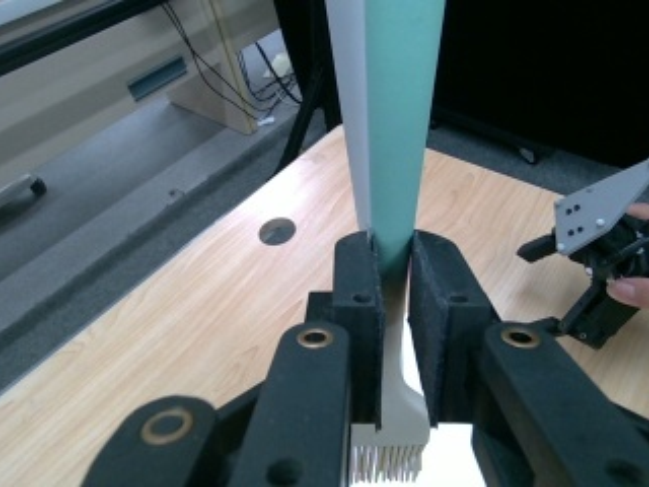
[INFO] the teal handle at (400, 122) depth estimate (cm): 7.6
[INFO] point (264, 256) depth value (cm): 55.8
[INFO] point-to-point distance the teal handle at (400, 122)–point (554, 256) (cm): 48.2
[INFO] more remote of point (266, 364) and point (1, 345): point (1, 345)
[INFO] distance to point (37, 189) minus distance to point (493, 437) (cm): 166.3
